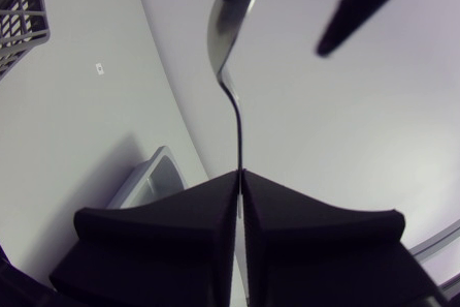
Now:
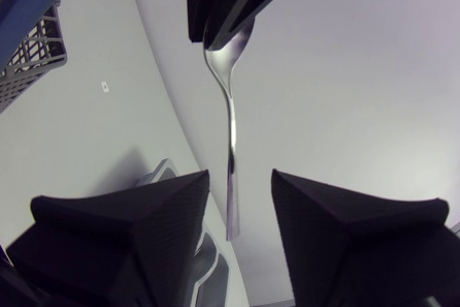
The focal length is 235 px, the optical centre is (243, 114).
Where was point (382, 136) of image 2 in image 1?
[385, 130]
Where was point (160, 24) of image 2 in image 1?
[160, 5]
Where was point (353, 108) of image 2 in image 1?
[357, 99]
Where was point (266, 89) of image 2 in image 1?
[269, 75]
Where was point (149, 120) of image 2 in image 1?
[145, 105]
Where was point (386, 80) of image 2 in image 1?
[392, 72]
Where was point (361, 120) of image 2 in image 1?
[365, 112]
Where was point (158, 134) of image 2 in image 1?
[155, 120]
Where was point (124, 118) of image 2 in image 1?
[119, 102]
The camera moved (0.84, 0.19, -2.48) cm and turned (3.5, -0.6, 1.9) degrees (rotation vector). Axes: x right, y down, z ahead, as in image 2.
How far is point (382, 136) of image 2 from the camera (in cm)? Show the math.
In image 1: (385, 130)
Lens distortion: too large to triangulate
Depth ≈ 63.5 cm
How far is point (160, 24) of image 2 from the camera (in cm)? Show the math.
In image 1: (160, 5)
Lens distortion: too large to triangulate
Depth ≈ 57.6 cm
